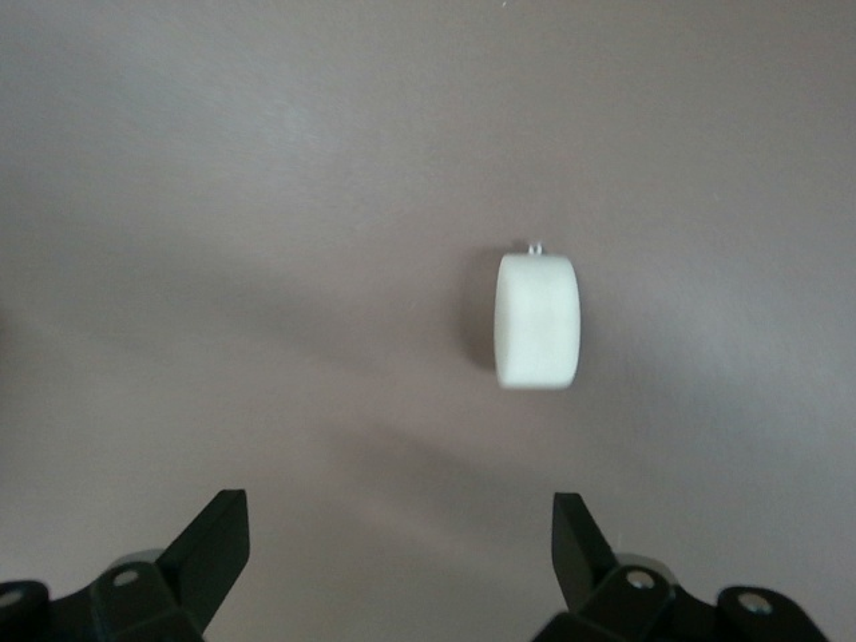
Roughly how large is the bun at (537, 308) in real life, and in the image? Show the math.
Actual size ≈ 7.2 cm
Edges: (537, 244), (537, 388)
Size in pixels = 388 - 244 = 144 px
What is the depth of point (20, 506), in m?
0.283
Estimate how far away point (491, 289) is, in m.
0.263
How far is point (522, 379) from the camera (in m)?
0.244
